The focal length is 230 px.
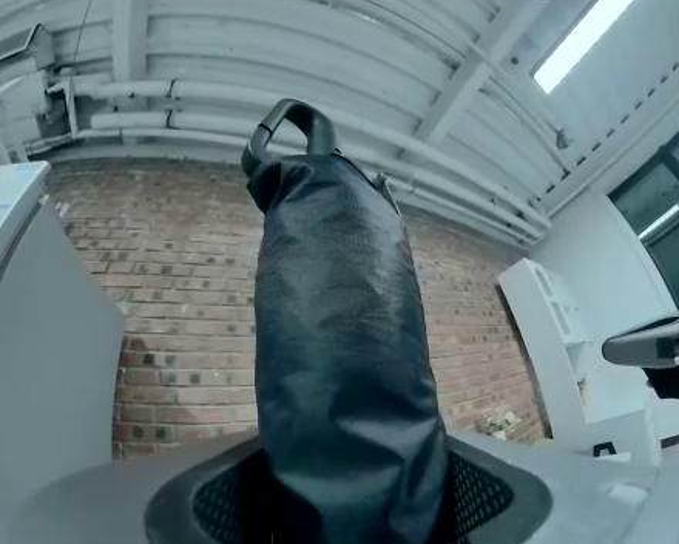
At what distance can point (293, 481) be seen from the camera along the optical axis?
0.061 m

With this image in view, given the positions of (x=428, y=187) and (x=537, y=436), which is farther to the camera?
(x=428, y=187)

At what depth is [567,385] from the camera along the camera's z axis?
0.915m

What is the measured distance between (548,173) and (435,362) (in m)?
2.523

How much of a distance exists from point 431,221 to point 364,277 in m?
1.834

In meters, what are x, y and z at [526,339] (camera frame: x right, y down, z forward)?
(1.256, 0.413, 1.240)

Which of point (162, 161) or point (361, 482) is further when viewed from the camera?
point (162, 161)

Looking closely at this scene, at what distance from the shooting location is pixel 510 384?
1076 millimetres

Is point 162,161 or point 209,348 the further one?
point 162,161

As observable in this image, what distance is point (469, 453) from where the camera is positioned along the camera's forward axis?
0.065 meters

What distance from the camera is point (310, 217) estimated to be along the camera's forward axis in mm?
96

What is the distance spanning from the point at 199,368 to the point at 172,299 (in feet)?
0.933

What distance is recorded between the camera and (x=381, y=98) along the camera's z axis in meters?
1.431

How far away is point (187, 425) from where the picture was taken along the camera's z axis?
0.548 metres

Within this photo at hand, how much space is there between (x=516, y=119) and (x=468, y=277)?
1.433m

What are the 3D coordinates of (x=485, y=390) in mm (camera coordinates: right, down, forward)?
(772, 607, 992)

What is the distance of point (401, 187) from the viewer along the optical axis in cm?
157.5

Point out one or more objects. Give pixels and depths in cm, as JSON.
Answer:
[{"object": "umbrella", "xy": [340, 424], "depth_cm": 6.7}]
